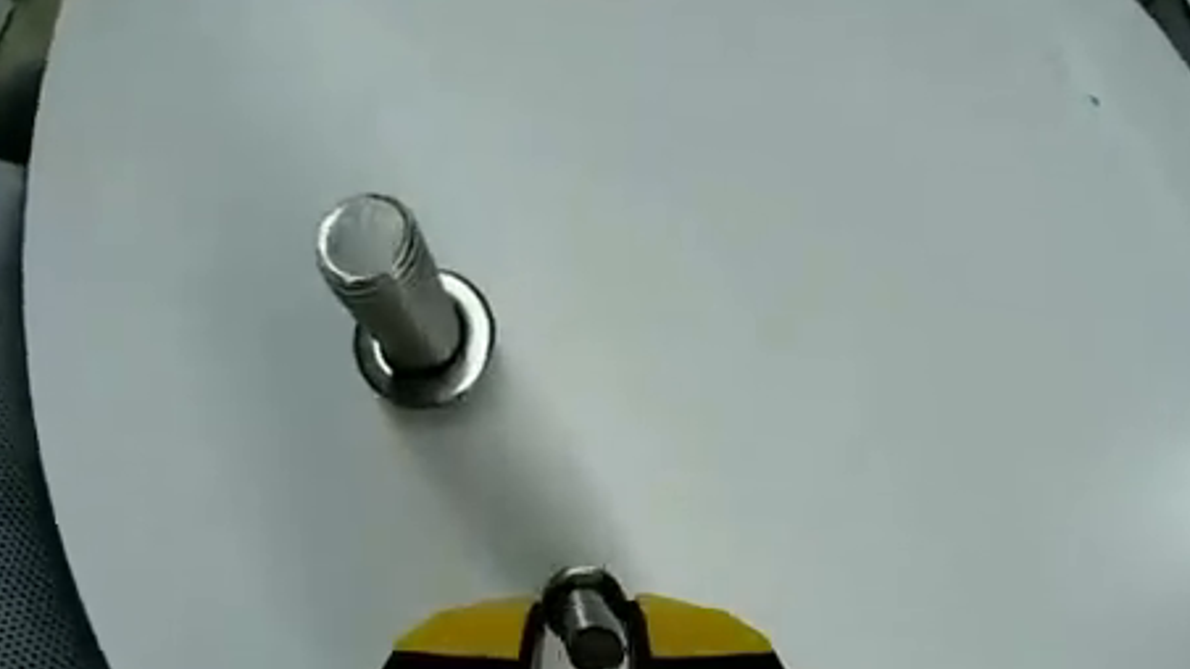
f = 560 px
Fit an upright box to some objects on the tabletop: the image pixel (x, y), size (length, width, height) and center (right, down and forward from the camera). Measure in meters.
- silver metal bolt: [425, 335], [0.035, 0.027, 0.068], [-0.040, -0.002, 0.120] m

